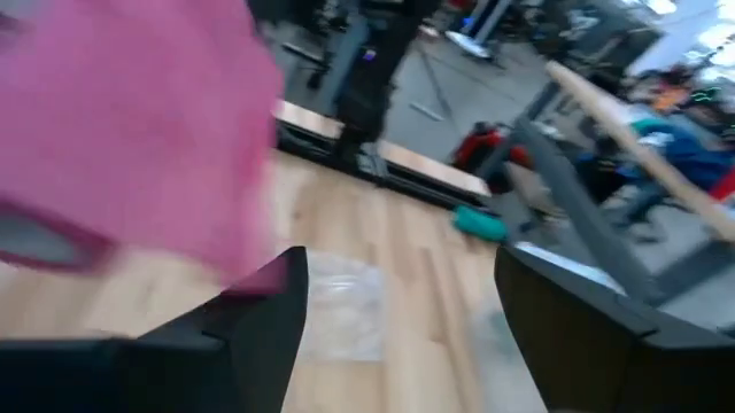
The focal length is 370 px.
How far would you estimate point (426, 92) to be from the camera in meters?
3.766

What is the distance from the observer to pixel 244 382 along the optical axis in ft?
0.215

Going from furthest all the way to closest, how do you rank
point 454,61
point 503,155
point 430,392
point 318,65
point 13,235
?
point 454,61 → point 318,65 → point 503,155 → point 430,392 → point 13,235

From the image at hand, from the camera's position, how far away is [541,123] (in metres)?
2.024

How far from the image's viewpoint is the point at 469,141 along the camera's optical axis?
2709mm

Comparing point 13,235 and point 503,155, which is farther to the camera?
point 503,155

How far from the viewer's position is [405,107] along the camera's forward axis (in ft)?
10.708

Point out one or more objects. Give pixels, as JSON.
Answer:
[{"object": "pink bandage", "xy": [126, 115]}]

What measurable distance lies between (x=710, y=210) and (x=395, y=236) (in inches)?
38.99

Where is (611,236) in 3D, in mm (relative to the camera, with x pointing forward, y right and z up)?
(1323, 889, -121)

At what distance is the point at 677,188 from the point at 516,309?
4.532ft

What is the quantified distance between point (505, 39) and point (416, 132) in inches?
133.45

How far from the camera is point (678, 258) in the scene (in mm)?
1097

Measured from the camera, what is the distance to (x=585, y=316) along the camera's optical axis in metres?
0.068

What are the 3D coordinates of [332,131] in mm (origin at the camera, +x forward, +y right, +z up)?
(786, -71, 154)

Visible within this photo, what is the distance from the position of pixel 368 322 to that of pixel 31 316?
347 millimetres

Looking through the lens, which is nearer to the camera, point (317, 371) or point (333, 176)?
point (317, 371)

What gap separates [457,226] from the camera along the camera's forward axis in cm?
75.1
